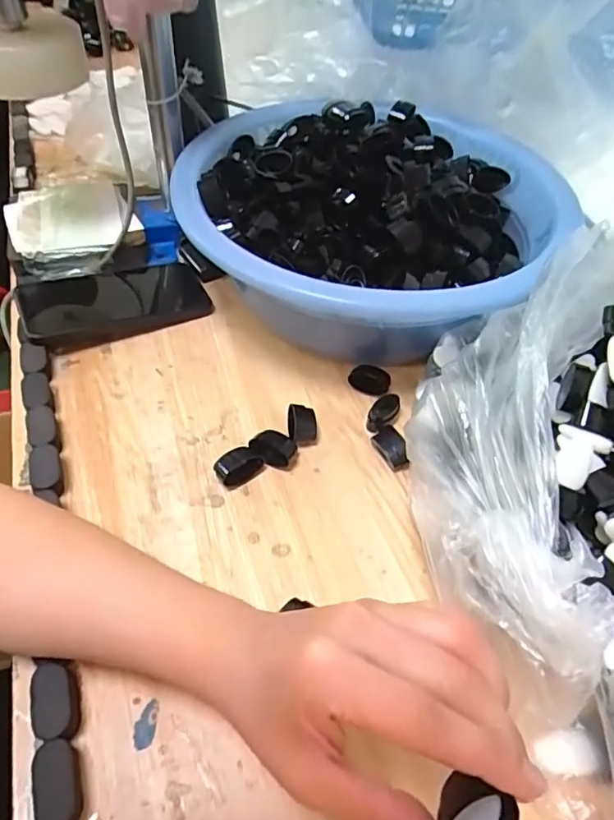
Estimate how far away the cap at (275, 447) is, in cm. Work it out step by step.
Edge pixels: (257, 434), (289, 466)
Physical size ≈ 3.4 cm
Apparent size = √((289 − 257)² + (466 − 434)²) = 45 px
Focal length ≈ 530 px
Depth = focal length × physical size ÷ apparent size = 530 × 3.4 ÷ 45 = 40.0 cm
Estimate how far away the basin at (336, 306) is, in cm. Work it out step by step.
Edge pixels: (170, 178), (584, 222)
Physical size ≈ 39.5 cm
Apparent size = √((584 − 170)² + (222 − 178)²) = 416 px
Depth = focal length × physical size ÷ apparent size = 530 × 39.5 ÷ 416 = 50.3 cm
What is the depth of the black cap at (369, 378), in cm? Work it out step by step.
Edge pixels: (347, 380), (391, 380)
Physical size ≈ 3.6 cm
Apparent size = 391 − 347 = 44 px
Depth = focal length × physical size ÷ apparent size = 530 × 3.6 ÷ 44 = 43.4 cm
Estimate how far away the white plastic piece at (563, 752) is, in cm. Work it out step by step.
Edge pixels: (534, 754), (600, 754)
Physical size ≈ 3.4 cm
Apparent size = 600 − 534 = 66 px
Depth = focal length × physical size ÷ apparent size = 530 × 3.4 ÷ 66 = 27.3 cm
